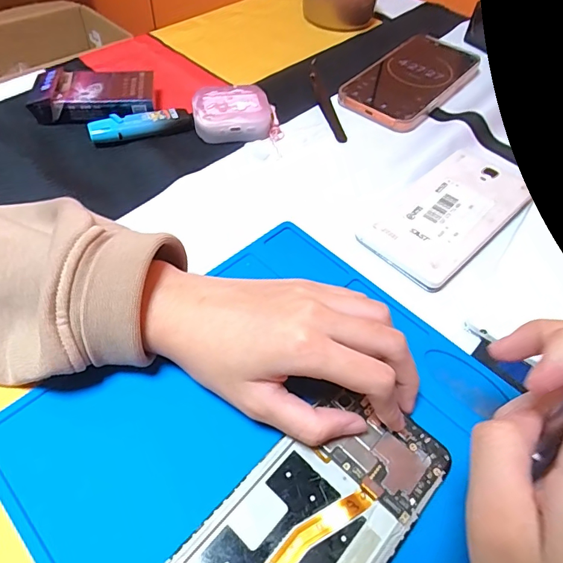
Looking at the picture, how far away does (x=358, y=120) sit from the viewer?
412 millimetres

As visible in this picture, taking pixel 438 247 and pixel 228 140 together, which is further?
pixel 228 140

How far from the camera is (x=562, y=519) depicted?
0.125m

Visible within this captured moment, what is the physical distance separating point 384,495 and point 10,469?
18.2 centimetres

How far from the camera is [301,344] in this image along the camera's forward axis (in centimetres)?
19.8

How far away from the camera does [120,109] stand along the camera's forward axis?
385 mm

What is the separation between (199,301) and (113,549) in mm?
118

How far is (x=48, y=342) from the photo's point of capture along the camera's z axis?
0.698 ft

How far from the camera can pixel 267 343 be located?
8.09 inches

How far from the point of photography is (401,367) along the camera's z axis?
22.1cm

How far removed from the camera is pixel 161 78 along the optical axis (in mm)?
430

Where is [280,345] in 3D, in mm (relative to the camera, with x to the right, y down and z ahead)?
(0, 29, 201)

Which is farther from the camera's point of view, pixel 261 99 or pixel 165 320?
pixel 261 99

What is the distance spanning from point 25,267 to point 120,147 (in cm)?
18.2

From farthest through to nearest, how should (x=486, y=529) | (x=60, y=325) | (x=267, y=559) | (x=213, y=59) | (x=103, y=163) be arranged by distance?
1. (x=213, y=59)
2. (x=103, y=163)
3. (x=60, y=325)
4. (x=267, y=559)
5. (x=486, y=529)

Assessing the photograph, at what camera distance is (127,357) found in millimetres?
231

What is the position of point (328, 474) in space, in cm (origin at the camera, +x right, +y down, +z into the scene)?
(2.3, 9.5, 21.7)

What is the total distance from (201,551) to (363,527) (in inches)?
2.90

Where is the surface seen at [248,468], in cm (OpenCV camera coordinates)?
(-1.6, 9.1, 21.5)

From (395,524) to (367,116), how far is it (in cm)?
33.8

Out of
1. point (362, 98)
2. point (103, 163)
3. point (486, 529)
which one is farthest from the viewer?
point (362, 98)

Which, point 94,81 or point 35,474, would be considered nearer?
point 35,474

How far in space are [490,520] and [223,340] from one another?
13.0 centimetres
